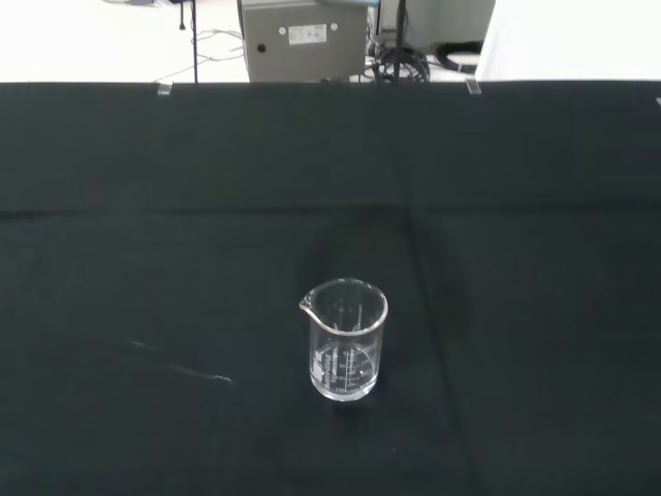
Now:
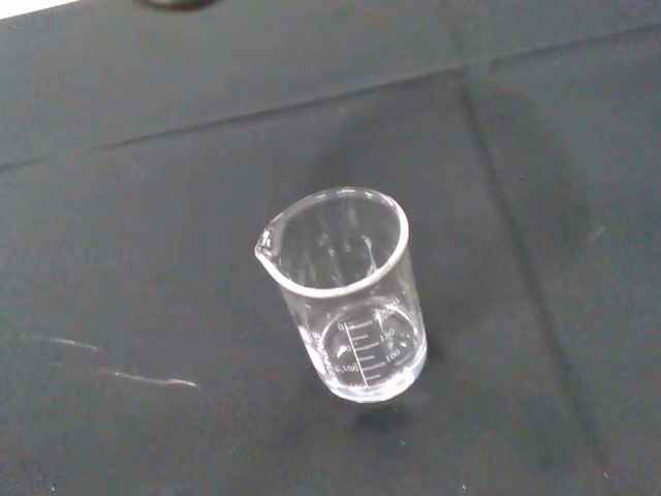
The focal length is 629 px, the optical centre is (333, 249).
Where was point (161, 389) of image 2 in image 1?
[211, 379]
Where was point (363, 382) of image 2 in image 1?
[344, 388]
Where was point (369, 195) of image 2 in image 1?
[369, 286]
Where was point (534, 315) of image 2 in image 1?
[438, 365]
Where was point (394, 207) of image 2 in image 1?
[380, 293]
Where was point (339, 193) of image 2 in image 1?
[351, 280]
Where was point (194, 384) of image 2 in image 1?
[230, 380]
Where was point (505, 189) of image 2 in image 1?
[428, 290]
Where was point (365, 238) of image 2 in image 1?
[359, 307]
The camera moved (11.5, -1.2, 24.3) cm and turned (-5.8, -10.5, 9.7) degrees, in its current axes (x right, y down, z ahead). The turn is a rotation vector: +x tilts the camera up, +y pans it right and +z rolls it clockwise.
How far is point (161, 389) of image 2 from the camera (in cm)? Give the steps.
Same point in image 1: (211, 379)
Lens distortion: small
Without the rotation = (211, 379) rotated by (5.8, 10.5, -9.7) degrees = (346, 321)
Shift in x = 346 - 161 = 185 px
Pixels from centre = 346 - 333 = 13 px
Depth = (focal length * move right - pixels from centre * move ahead) / shift = (629 * 11.5 - 13 * 24.3) / 185 = (7233.5 - 315.9) / 185 = 6917.6 / 185 = 37.4 cm
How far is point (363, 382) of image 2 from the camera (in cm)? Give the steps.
Same point in image 1: (344, 388)
Lens distortion: small
Without the rotation = (344, 388) rotated by (5.8, 10.5, -9.7) degrees = (478, 311)
Shift in x = 478 - 363 = 115 px
Pixels from centre = 478 - 333 = 145 px
Depth = (focal length * move right - pixels from centre * move ahead) / shift = (629 * 11.5 - 145 * 24.3) / 115 = (7233.5 - 3523.5) / 115 = 3710 / 115 = 32.3 cm
